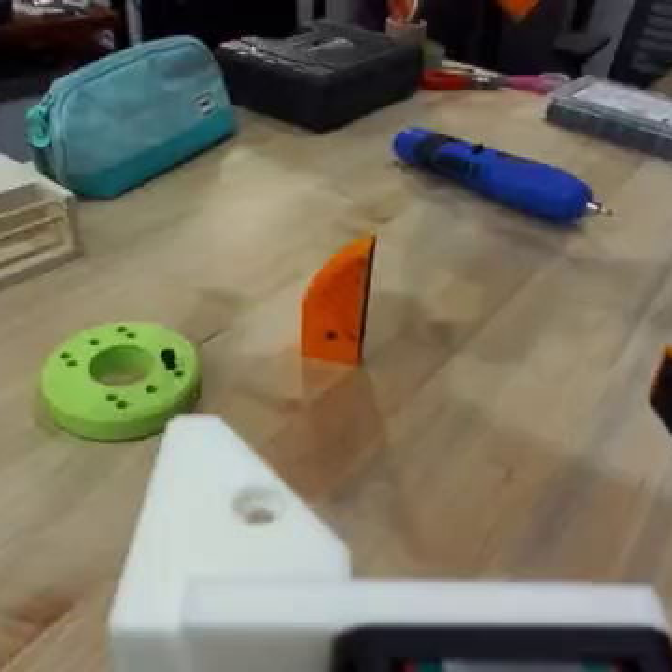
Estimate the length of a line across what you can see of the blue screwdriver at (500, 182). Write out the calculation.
Real size ≈ 4.5 cm
Opposite edges: (495, 201), (509, 155)
Apparent size = sqrt((509 - 495)^2 + (201 - 155)^2) = 48 px
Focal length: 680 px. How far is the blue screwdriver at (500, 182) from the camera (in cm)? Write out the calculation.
Distance from the camera = focal length * real size / apparent size = 680 * 4.5 / 48 = 63.8 cm
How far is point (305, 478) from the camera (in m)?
0.365
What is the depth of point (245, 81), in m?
0.774
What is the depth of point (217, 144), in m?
0.711
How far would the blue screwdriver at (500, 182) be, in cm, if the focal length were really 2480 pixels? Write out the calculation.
Distance from the camera = focal length * real size / apparent size = 2480 * 4.5 / 48 = 232.5 cm
